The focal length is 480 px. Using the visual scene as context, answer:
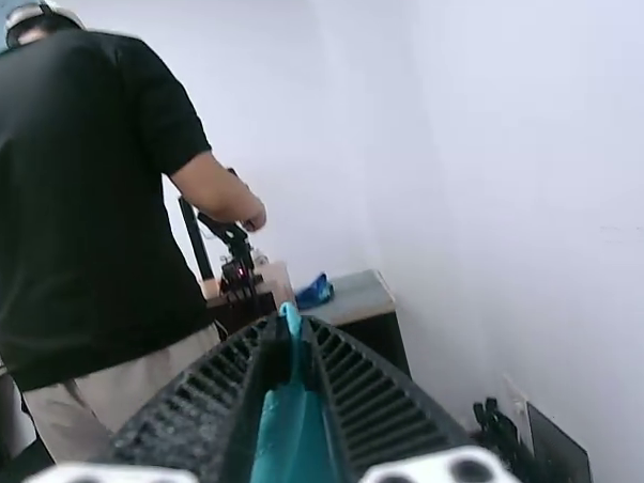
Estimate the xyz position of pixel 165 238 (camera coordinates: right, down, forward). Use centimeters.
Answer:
(-24.2, -0.4, 75.4)

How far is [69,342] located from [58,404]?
0.095 meters

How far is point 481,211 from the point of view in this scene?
0.992 m

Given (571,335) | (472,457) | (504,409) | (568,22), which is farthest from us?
(504,409)

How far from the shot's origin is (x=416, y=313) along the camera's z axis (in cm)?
133.8

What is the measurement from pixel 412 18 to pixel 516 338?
2.327 ft

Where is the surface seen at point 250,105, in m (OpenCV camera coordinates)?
(-0.199, -0.381, 1.358)

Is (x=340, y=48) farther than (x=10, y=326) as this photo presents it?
Yes

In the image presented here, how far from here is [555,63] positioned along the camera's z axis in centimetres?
65.3

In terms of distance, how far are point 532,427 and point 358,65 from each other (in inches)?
37.03

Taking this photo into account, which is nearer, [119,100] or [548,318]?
[119,100]

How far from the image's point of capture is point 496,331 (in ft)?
3.659

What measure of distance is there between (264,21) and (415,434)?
1384 millimetres

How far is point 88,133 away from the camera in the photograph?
25.80 inches

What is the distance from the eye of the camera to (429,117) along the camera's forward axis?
1087mm

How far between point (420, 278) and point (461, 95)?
53.0 centimetres

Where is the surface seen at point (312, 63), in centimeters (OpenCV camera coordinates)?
(-2.4, -47.7, 130.3)

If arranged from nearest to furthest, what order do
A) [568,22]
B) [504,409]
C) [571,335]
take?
1. [568,22]
2. [571,335]
3. [504,409]

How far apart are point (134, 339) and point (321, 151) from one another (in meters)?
0.809

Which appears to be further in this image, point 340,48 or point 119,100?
point 340,48

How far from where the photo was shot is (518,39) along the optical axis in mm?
716

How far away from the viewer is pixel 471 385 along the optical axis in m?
1.310

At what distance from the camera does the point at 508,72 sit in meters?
0.763
